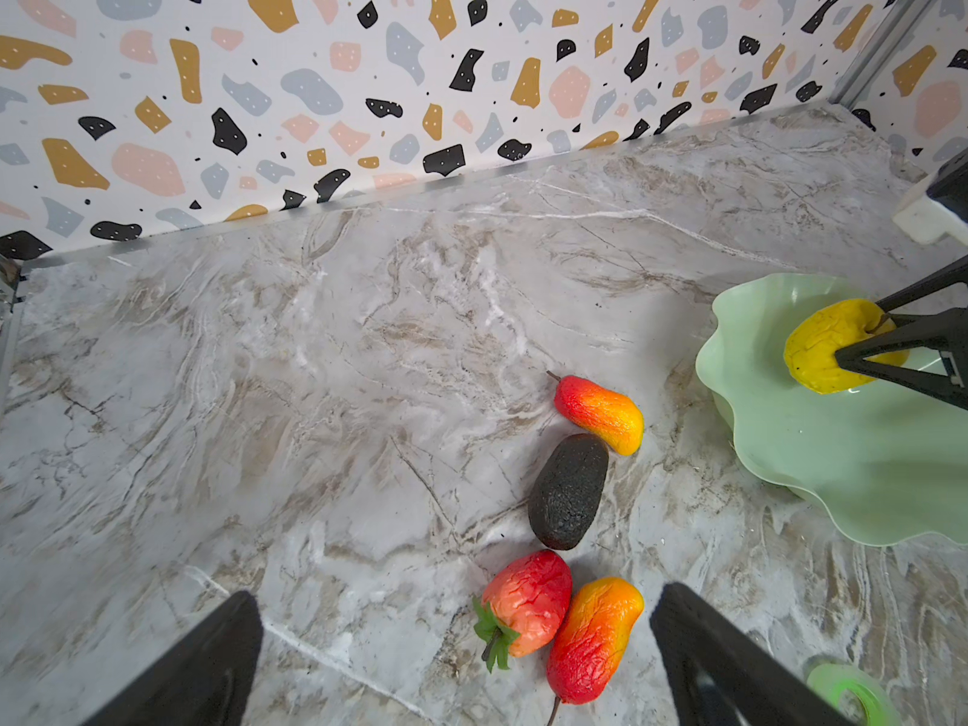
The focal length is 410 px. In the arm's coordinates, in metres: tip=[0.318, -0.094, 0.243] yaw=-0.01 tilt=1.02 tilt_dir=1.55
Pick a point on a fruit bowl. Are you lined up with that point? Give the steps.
Fruit bowl: at (901, 462)
Where the gripper would land if it went straight down: (447, 637)
Gap right in the image ≈ 0.378 m
Gap up in the image ≈ 0.115 m
Image right, in the arm's axes = (cos(yaw), sin(yaw)) = (cos(-0.01), sin(-0.01)) = (1.000, -0.010)
Image up, in the arm's axes = (-sin(yaw), cos(yaw)) = (0.010, 1.000)
Move = gap right × image right + gap up × image up = 0.378 × (1.000, -0.010) + 0.115 × (0.010, 1.000) = (0.379, 0.111) m
Goal = tip + move = (0.318, -0.094) + (0.379, 0.111) = (0.697, 0.017) m
Distance to move = √(0.379² + 0.111²) = 0.395 m
Lined up (within 0.02 m)? 0.395 ≥ 0.02, so no
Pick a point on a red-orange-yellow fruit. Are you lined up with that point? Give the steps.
Red-orange-yellow fruit: at (595, 406)
Where the gripper would land if it went straight down: (447, 637)
Gap right in the image ≈ 0.122 m
Gap up in the image ≈ 0.154 m
Image right, in the arm's axes = (cos(yaw), sin(yaw)) = (cos(-0.01), sin(-0.01)) = (1.000, -0.010)
Image up, in the arm's axes = (-sin(yaw), cos(yaw)) = (0.010, 1.000)
Move = gap right × image right + gap up × image up = 0.122 × (1.000, -0.010) + 0.154 × (0.010, 1.000) = (0.124, 0.153) m
Goal = tip + move = (0.318, -0.094) + (0.124, 0.153) = (0.442, 0.059) m
Distance to move = √(0.124² + 0.153²) = 0.197 m
Lined up (within 0.02 m)? 0.197 ≥ 0.02, so no
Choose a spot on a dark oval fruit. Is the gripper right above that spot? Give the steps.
Dark oval fruit: at (570, 480)
Where the gripper would land if it went straight down: (447, 637)
Gap right in the image ≈ 0.090 m
Gap up in the image ≈ 0.092 m
Image right, in the arm's axes = (cos(yaw), sin(yaw)) = (cos(-0.01), sin(-0.01)) = (1.000, -0.010)
Image up, in the arm's axes = (-sin(yaw), cos(yaw)) = (0.010, 1.000)
Move = gap right × image right + gap up × image up = 0.090 × (1.000, -0.010) + 0.092 × (0.010, 1.000) = (0.091, 0.091) m
Goal = tip + move = (0.318, -0.094) + (0.091, 0.091) = (0.409, -0.003) m
Distance to move = √(0.091² + 0.091²) = 0.129 m
Lined up (within 0.02 m)? 0.129 ≥ 0.02, so no
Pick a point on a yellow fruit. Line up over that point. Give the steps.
Yellow fruit: at (841, 323)
Where the gripper would land if it went straight down: (447, 637)
Gap right in the image ≈ 0.310 m
Gap up in the image ≈ 0.197 m
Image right, in the arm's axes = (cos(yaw), sin(yaw)) = (cos(-0.01), sin(-0.01)) = (1.000, -0.010)
Image up, in the arm's axes = (-sin(yaw), cos(yaw)) = (0.010, 1.000)
Move = gap right × image right + gap up × image up = 0.310 × (1.000, -0.010) + 0.197 × (0.010, 1.000) = (0.312, 0.194) m
Goal = tip + move = (0.318, -0.094) + (0.312, 0.194) = (0.630, 0.100) m
Distance to move = √(0.312² + 0.194²) = 0.367 m
Lined up before moving (within 0.02 m)? 0.367 ≥ 0.02, so no
